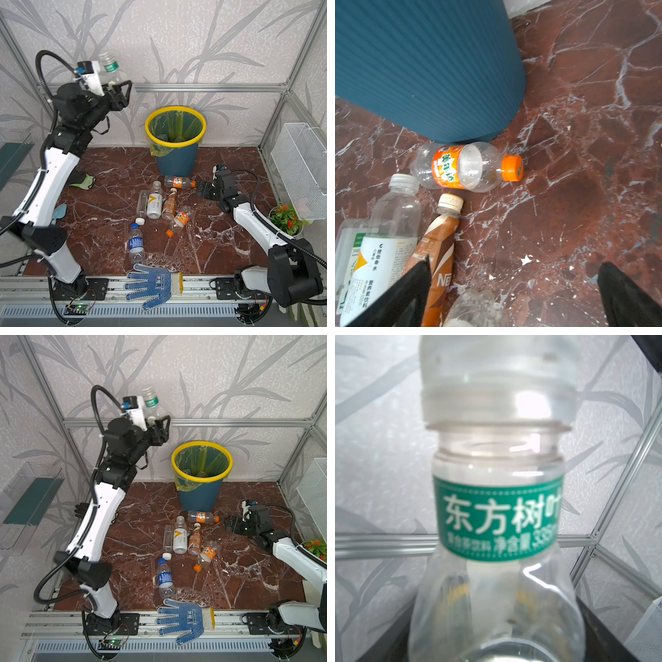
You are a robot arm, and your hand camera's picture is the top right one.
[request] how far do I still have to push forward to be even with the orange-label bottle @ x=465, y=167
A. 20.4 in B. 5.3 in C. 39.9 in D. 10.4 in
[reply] B
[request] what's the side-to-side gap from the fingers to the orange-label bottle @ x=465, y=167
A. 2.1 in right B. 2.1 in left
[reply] B
